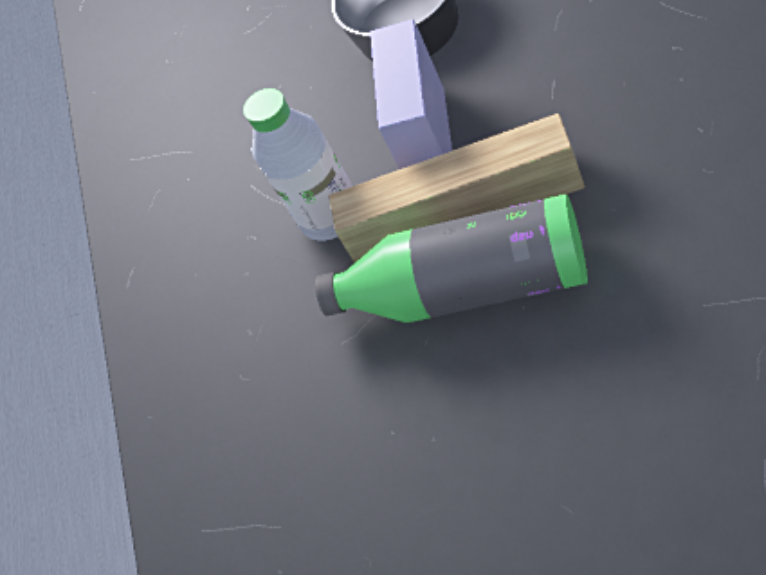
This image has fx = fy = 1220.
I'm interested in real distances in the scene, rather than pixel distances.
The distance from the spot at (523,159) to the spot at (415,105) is 9.0 cm.
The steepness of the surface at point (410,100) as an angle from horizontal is 0°.
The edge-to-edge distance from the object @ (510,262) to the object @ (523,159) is 1.6 cm.
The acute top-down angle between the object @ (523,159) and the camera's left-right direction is 10°.
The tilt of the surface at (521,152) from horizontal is 1°.
